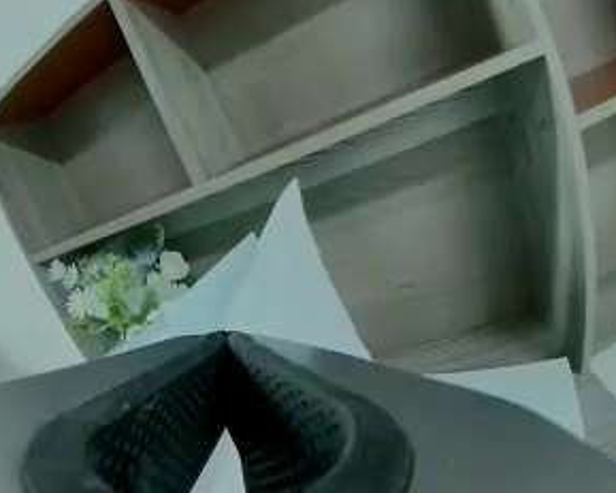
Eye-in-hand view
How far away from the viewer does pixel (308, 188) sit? Around 39.4 centimetres.
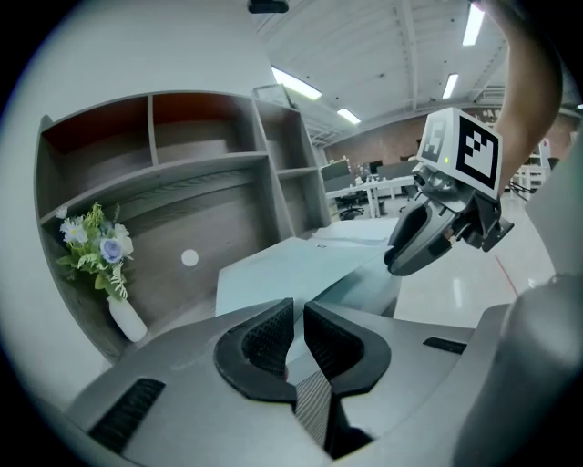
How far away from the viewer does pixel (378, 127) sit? Around 384.4 centimetres.
